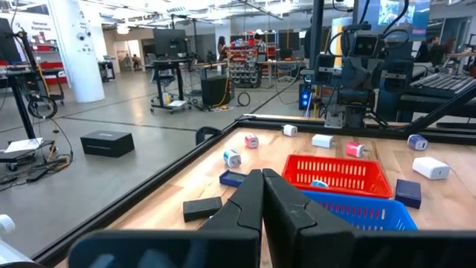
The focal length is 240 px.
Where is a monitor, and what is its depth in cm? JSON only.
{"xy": [169, 37], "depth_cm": 362.4}
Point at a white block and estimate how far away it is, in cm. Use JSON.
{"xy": [428, 167], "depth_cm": 46.0}
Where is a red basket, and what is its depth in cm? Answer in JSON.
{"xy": [354, 177], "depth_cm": 43.1}
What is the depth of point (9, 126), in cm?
362.6
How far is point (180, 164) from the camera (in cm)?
54.4
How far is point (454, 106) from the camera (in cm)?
60.9
